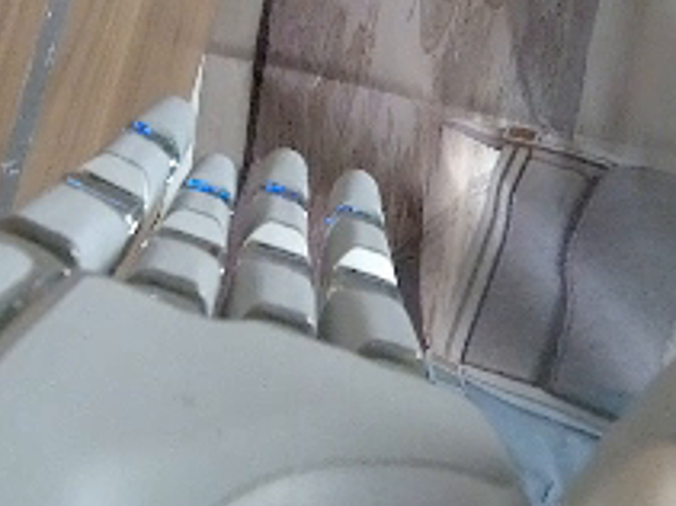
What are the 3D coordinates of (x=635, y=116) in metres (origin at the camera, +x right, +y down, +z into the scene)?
(0.216, -0.092, 0.491)

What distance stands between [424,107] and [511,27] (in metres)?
0.086

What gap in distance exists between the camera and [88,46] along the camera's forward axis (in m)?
0.295

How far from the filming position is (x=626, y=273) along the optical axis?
51.1 cm

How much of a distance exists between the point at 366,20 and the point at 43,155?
11.70 inches

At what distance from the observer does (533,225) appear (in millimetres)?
510

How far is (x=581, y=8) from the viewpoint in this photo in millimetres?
486

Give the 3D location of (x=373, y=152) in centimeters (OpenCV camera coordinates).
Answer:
(2.7, -7.0, 51.4)

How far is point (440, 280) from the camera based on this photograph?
19.57 inches

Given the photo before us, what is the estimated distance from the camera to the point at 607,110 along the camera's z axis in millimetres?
498

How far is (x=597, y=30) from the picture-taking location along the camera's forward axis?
0.485m

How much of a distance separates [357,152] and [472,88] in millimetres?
101

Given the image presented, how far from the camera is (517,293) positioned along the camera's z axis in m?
0.494

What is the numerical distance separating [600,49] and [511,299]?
178mm

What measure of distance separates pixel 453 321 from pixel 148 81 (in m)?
0.246

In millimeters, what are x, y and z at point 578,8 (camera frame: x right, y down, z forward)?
(175, -165, 487)

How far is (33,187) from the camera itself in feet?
0.931
